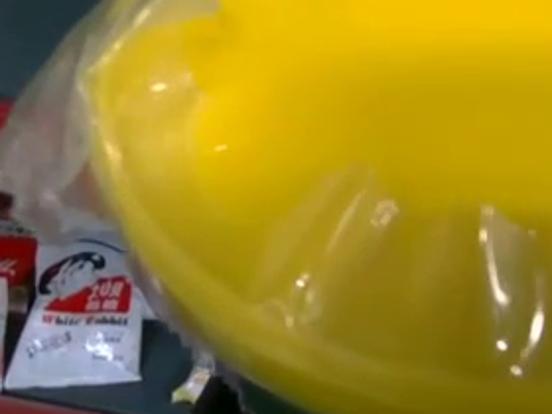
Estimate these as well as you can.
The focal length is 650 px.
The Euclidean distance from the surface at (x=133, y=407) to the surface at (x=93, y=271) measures 15.5 cm.
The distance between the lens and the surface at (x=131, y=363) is 69.8 cm.
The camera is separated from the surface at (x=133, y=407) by 68.5 cm.
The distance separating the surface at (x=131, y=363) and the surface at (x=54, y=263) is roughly 14.5 cm.
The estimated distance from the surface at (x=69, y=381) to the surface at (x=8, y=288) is 12.5 cm.
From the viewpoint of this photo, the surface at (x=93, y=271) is 74.2 cm away.
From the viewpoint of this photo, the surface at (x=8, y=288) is 74.3 cm away.
